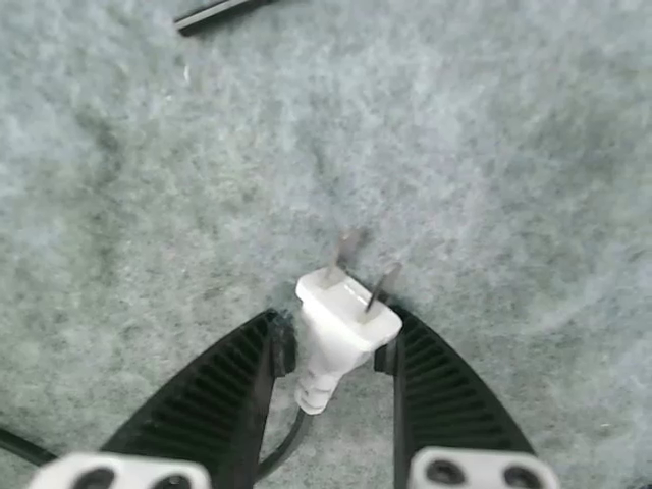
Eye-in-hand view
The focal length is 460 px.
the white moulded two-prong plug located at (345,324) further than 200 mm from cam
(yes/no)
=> No
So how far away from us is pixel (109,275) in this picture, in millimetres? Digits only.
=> 116
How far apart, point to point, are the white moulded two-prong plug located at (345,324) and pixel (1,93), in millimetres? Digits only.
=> 89
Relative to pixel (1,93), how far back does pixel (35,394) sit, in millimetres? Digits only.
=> 37
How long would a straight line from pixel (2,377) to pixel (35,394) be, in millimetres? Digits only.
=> 10
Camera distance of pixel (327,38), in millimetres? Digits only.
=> 92
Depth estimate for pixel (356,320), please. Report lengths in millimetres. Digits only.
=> 107
